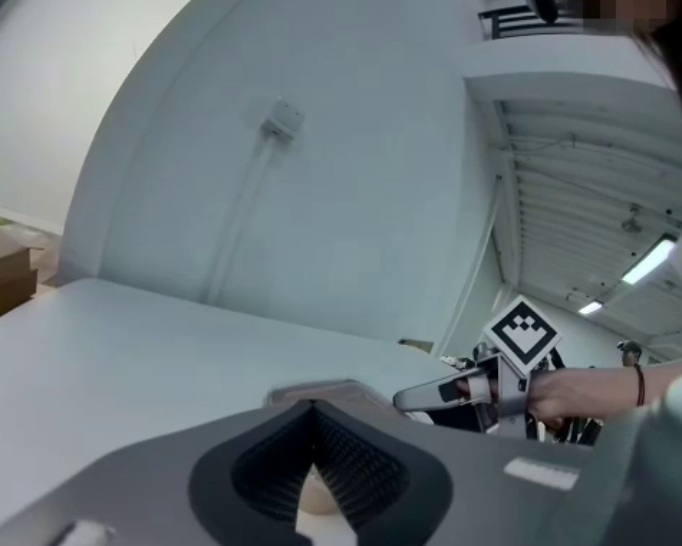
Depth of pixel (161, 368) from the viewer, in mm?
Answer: Close to 201 millimetres.
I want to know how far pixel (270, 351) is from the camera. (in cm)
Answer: It's about 37.8 centimetres away.
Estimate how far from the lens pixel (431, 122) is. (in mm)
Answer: I'd estimate 933 millimetres.
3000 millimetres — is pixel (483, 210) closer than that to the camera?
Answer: yes
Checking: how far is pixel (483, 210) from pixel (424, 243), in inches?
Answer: Just about 44.8 inches.
